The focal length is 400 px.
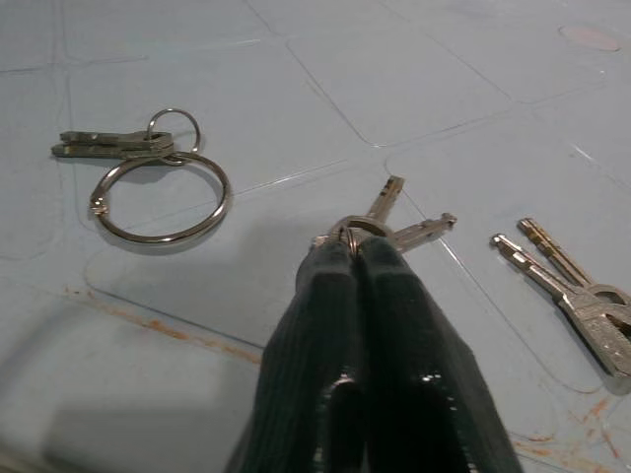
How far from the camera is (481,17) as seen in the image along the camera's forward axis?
1.003 feet

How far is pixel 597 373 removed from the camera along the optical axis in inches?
4.45

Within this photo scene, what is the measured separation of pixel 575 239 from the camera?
14.9 cm

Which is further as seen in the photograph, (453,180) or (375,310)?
(453,180)

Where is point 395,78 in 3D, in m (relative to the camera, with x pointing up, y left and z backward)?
(0.081, -0.042, -0.211)

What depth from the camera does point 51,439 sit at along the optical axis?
0.084 meters

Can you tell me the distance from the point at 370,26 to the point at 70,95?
18.0 cm

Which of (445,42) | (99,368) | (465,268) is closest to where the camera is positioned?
(99,368)

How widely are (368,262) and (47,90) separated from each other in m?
0.155

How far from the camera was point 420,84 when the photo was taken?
0.693 ft

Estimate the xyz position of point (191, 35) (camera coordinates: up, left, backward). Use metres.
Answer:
(0.101, 0.065, -0.207)

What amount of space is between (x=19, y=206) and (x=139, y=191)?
1.37 inches

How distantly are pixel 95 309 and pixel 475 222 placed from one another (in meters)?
0.126

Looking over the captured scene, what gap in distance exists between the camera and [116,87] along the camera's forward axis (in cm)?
16.8

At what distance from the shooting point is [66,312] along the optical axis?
104 mm

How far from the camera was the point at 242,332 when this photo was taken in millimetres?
105

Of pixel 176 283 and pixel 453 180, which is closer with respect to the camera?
pixel 176 283

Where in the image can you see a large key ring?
(162, 197)
